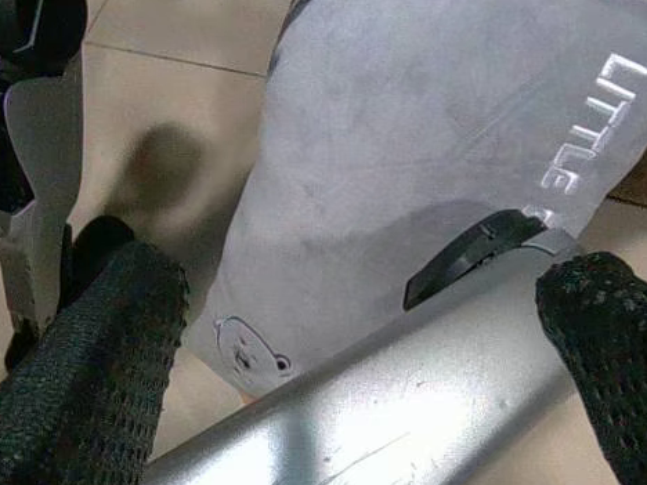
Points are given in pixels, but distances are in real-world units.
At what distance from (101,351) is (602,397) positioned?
0.240 feet

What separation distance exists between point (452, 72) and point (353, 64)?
5.8 centimetres

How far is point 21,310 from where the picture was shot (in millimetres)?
486

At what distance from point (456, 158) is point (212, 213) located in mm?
373

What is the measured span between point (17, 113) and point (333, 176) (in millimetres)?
212

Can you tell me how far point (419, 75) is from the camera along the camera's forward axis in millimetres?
296

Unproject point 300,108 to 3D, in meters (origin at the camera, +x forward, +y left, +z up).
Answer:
(0.344, 0.014, 0.083)

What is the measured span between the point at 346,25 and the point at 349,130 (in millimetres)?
58

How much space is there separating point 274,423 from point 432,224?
7.50 inches

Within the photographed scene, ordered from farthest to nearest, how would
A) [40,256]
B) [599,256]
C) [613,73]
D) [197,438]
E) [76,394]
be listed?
1. [40,256]
2. [613,73]
3. [197,438]
4. [599,256]
5. [76,394]

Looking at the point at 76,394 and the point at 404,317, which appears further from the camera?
the point at 404,317

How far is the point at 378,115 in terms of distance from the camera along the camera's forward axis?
31.3 centimetres

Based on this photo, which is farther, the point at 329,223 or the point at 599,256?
the point at 329,223

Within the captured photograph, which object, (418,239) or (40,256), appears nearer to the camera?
(418,239)

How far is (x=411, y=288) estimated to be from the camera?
26.0cm

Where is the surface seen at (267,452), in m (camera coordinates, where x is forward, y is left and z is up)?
(0.145, 0.015, -0.055)

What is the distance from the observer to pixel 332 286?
364mm

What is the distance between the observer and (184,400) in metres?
0.535

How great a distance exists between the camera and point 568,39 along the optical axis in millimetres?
268

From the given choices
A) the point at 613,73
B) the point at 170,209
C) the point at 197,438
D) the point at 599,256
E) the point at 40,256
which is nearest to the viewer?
the point at 599,256

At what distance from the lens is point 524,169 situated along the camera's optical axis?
0.935 ft

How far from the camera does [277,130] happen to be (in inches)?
14.18

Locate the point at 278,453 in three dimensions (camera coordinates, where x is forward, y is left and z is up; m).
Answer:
(0.145, 0.012, -0.055)
